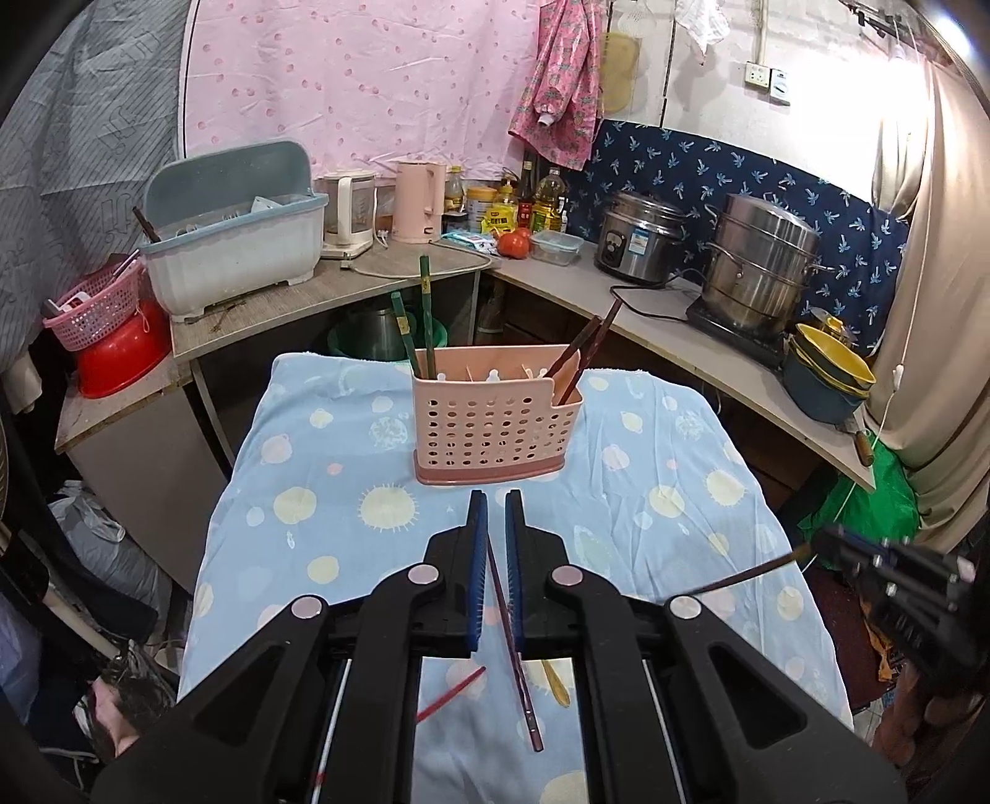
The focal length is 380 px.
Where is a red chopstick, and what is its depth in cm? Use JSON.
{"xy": [455, 691], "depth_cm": 25.0}
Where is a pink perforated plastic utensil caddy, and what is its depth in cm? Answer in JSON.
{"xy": [479, 431], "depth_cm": 39.6}
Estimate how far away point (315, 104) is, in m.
0.653
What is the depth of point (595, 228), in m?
1.373
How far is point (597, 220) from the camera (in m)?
1.344
